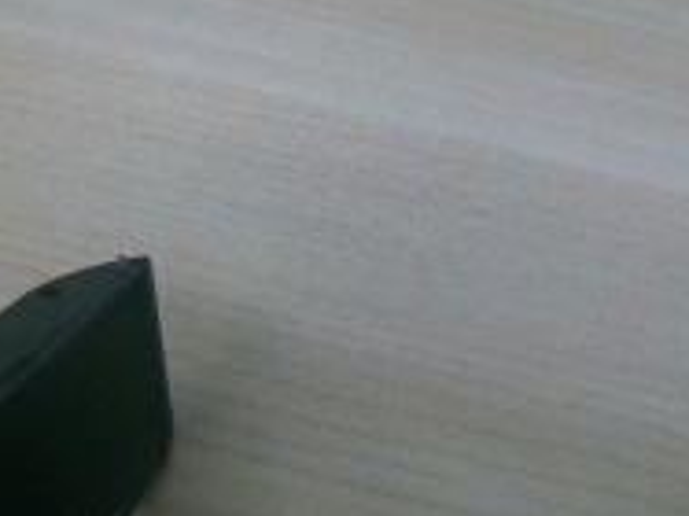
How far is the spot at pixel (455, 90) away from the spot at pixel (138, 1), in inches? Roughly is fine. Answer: I'd say 2 in.
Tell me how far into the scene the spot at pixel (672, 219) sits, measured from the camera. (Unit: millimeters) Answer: I'd say 105 mm.
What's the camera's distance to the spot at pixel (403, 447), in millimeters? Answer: Estimated at 97 mm.
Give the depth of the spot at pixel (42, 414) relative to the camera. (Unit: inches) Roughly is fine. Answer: It's roughly 3 in from the lens.
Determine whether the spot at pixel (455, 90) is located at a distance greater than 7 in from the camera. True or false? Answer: false
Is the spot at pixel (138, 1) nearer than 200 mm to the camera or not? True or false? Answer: true
